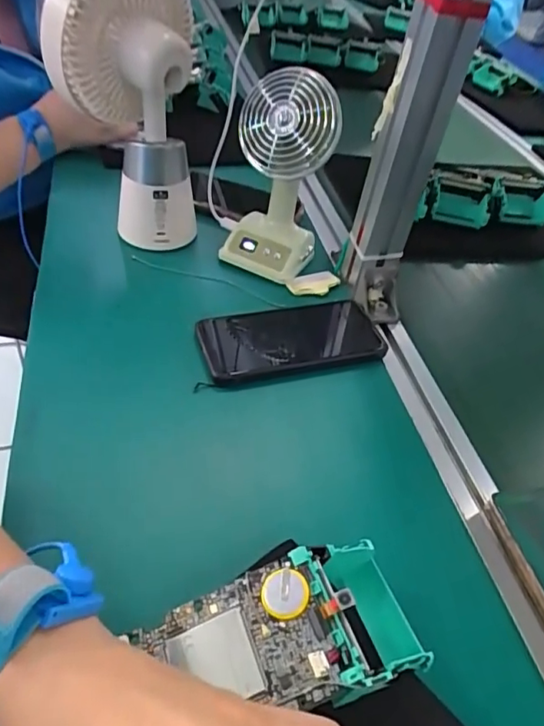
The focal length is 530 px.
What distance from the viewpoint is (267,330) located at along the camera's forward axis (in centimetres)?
62.7

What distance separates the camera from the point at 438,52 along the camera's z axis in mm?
395

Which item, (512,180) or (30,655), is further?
(512,180)

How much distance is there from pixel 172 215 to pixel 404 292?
30.3 cm

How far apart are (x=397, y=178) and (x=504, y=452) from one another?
1.644ft

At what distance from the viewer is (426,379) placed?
0.577 meters

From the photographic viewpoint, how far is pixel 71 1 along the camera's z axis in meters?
0.400

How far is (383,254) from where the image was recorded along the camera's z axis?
0.513 metres

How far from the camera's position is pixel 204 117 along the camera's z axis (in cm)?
80.1

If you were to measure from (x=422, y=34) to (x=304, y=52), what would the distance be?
762 mm

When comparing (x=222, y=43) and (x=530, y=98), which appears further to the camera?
(x=530, y=98)

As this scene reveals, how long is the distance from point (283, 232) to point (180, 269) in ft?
0.380

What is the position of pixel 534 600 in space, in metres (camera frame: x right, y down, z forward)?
(0.163, 0.147, 0.332)

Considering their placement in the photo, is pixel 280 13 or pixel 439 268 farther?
pixel 280 13

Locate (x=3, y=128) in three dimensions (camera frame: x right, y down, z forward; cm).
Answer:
(-31.9, -27.9, 63.7)

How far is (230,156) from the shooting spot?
707mm

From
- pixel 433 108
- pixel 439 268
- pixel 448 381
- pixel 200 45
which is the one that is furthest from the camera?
pixel 200 45

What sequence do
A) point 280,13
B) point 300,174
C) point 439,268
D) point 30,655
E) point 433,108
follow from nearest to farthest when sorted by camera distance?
point 30,655 → point 433,108 → point 300,174 → point 439,268 → point 280,13

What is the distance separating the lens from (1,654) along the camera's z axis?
7.53 inches

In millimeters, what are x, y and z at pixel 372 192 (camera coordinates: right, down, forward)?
(93, -158, 496)

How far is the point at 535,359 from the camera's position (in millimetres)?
745

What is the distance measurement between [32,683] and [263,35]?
1189 millimetres

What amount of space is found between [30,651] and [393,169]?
16.85 inches
